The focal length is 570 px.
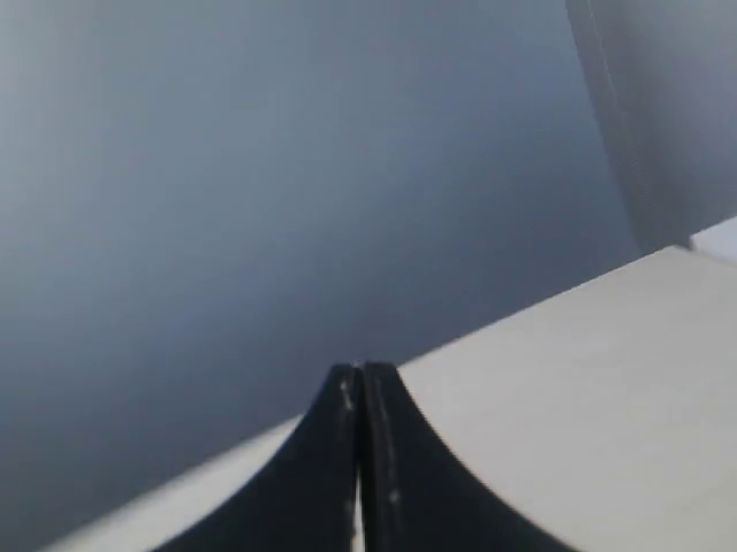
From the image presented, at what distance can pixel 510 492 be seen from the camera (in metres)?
0.441

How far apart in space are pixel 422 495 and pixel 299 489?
0.015 metres

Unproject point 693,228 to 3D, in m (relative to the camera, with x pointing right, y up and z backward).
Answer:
(0.566, 0.043, -0.993)

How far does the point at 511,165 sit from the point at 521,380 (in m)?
0.452

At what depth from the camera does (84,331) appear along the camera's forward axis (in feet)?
2.895

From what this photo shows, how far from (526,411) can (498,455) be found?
58 mm

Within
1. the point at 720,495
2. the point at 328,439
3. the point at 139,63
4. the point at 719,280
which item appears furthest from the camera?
the point at 139,63

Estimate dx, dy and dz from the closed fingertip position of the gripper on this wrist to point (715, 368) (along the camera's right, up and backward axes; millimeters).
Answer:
(280, -61, -339)

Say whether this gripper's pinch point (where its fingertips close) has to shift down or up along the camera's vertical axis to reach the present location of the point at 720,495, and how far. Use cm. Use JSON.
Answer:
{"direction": "down", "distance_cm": 11.8}

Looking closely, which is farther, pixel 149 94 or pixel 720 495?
pixel 149 94

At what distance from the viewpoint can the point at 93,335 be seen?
34.82 inches

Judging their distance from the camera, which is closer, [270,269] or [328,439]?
[328,439]

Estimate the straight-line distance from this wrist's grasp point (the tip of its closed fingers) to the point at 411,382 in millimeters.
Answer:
575

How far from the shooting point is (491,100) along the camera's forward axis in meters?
0.903

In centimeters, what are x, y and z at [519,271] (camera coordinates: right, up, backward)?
(25.8, -3.2, -95.9)

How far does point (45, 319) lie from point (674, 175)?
104.1 centimetres

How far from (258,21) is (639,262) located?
0.618 m

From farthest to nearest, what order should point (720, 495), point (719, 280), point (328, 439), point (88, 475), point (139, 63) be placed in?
point (88, 475), point (139, 63), point (719, 280), point (720, 495), point (328, 439)

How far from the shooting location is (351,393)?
0.327 ft

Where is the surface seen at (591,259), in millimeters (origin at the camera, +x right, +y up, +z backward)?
(383, -11, -975)

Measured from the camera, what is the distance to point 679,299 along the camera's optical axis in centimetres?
57.6

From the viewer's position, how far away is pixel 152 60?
826mm

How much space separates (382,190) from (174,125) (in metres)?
0.329

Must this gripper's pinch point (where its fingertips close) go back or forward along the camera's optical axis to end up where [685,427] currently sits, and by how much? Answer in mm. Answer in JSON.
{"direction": "forward", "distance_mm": 297}

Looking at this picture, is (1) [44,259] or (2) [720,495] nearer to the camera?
(2) [720,495]

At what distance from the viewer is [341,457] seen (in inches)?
3.18

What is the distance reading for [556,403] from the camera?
1.686ft
